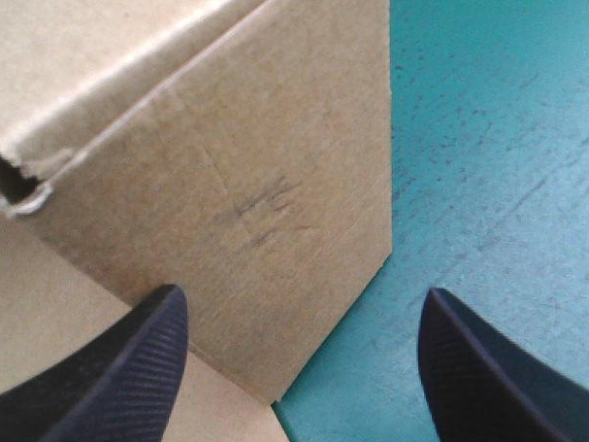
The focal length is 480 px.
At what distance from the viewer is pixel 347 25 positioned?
0.378 feet

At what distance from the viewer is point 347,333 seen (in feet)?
0.83

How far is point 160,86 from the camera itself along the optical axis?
85 mm

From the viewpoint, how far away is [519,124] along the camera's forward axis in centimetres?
27.3

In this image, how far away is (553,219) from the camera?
249 millimetres

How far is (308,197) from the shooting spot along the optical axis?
0.15 m

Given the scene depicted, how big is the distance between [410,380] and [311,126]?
0.512 feet

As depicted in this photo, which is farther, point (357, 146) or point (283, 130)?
point (357, 146)

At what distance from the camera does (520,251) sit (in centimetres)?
24.7

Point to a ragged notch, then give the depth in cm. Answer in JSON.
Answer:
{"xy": [26, 191], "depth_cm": 8.1}

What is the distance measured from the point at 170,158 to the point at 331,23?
49mm

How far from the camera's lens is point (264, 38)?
0.10 m

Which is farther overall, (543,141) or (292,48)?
(543,141)

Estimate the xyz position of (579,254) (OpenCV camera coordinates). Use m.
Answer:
(0.140, 0.016, 0.239)

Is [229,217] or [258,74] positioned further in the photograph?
[229,217]

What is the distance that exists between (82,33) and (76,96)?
0.63 inches

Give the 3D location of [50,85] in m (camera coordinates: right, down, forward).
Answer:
(-0.040, -0.022, 0.079)

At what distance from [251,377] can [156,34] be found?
158mm
